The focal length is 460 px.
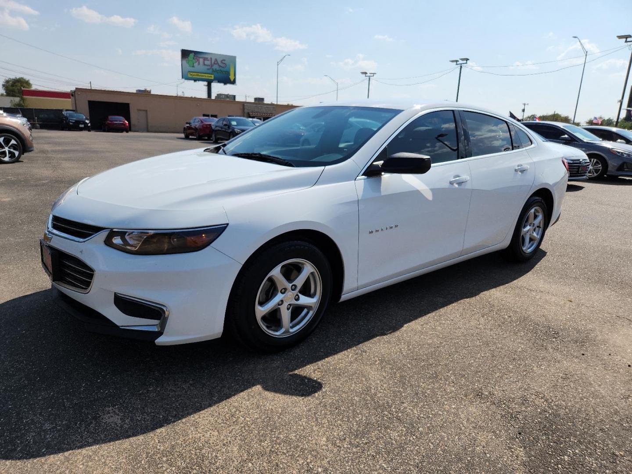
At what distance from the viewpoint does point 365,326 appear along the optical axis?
344 cm

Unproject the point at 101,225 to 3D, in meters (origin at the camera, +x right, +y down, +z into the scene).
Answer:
(-1.18, -0.06, 2.53)

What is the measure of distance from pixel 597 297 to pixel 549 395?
1977mm

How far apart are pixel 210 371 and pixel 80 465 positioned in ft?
2.89

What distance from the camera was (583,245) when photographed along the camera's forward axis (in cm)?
592

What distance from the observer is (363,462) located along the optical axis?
2098 mm

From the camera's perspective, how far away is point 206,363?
9.41 ft

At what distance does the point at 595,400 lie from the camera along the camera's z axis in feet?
8.69

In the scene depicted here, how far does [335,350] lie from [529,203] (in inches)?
111

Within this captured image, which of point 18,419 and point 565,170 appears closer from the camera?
point 18,419

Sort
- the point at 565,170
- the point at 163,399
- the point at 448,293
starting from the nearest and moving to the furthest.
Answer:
the point at 163,399 → the point at 448,293 → the point at 565,170

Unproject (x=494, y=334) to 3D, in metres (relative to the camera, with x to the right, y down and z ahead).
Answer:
(1.32, 0.72, 3.40)

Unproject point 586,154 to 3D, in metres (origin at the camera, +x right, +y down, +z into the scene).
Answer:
(7.47, -2.29, 12.71)

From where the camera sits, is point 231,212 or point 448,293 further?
point 448,293

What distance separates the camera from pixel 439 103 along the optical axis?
3883mm

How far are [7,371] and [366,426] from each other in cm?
210

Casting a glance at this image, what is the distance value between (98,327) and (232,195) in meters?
1.03

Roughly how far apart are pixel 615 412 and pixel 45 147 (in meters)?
19.9

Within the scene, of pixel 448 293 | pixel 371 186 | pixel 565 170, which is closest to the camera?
pixel 371 186

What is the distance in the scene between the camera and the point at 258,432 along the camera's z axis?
7.47 ft

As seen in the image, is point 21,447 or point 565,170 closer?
point 21,447

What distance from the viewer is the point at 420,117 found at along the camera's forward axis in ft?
11.9

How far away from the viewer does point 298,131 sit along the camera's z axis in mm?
3791
